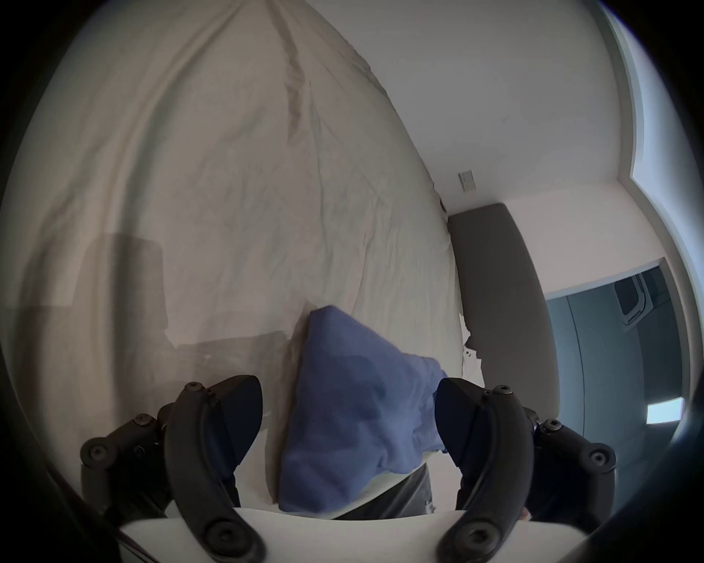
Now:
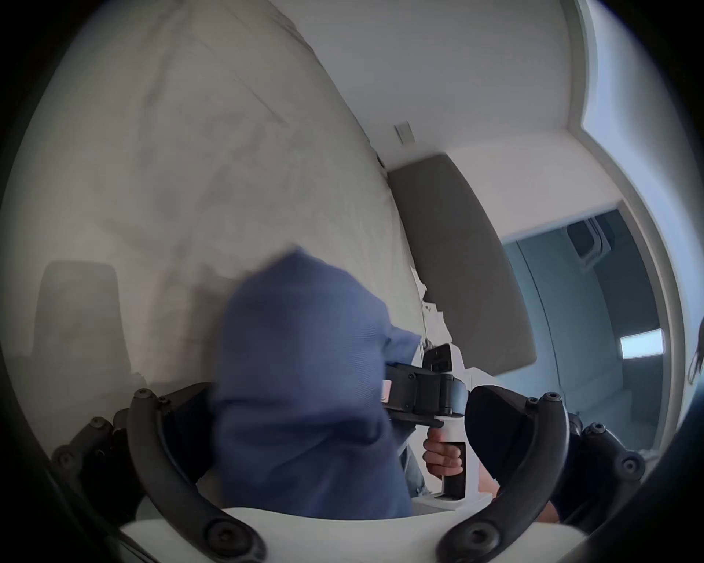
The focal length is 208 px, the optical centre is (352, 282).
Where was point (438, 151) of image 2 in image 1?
[496, 200]
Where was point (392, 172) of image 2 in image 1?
[452, 217]
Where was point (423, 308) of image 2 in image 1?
[464, 352]
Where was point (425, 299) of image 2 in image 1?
[467, 345]
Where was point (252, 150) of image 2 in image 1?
[373, 239]
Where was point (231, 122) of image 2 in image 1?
[362, 217]
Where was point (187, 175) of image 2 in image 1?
[350, 267]
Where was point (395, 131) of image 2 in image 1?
[458, 178]
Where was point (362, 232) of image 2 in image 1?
[426, 287]
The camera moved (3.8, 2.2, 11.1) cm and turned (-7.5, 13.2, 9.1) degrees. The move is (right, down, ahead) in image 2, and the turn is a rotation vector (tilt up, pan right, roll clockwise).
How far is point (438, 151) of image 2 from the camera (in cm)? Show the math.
In image 1: (496, 200)
Lens distortion: too large to triangulate
Depth by eye ~ 129.7 cm
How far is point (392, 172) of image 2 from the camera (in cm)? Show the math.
In image 1: (452, 217)
Lens distortion: too large to triangulate
Depth by eye ~ 140.8 cm
